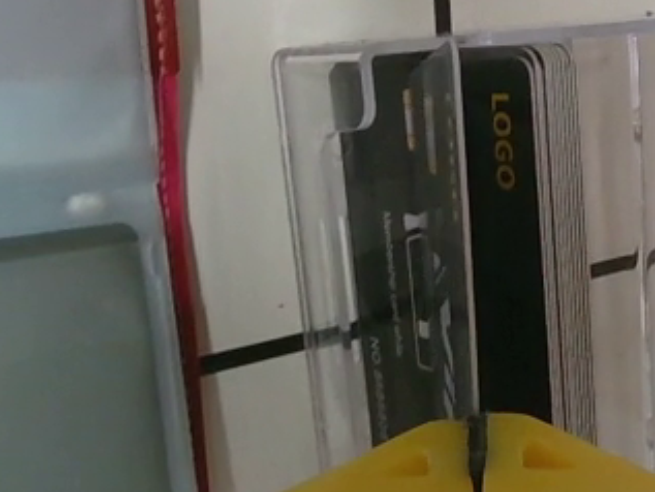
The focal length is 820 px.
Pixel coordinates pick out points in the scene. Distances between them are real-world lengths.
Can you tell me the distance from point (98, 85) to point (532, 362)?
83mm

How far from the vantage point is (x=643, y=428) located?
0.698ft

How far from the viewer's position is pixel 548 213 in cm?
12.1

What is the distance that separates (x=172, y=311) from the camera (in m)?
0.15

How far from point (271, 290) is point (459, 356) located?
4.3cm

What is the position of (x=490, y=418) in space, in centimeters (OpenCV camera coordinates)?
(1.8, 1.9, 9.0)

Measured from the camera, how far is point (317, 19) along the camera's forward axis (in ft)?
0.52

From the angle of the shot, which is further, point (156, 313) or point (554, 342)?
point (156, 313)

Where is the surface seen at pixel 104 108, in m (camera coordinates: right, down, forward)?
(-0.036, -0.023, 0.139)

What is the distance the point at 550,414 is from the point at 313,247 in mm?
61

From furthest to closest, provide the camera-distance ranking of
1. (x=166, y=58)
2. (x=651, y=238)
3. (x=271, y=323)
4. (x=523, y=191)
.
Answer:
(x=651, y=238), (x=271, y=323), (x=166, y=58), (x=523, y=191)

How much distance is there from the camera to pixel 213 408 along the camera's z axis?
16.8 centimetres

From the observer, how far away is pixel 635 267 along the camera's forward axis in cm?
20.2

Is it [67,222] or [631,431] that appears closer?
[67,222]

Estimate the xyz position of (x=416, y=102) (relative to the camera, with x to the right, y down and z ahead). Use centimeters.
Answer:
(1.5, -2.5, 14.0)

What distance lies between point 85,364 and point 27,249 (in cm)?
2.1

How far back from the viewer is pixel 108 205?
0.14 metres

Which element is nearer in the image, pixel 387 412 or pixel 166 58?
pixel 166 58

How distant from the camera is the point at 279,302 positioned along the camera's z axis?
0.17 metres

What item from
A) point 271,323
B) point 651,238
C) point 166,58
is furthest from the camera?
point 651,238

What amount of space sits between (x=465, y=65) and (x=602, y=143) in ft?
0.26

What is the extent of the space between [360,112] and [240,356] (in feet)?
0.17

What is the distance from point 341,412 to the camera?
177 millimetres
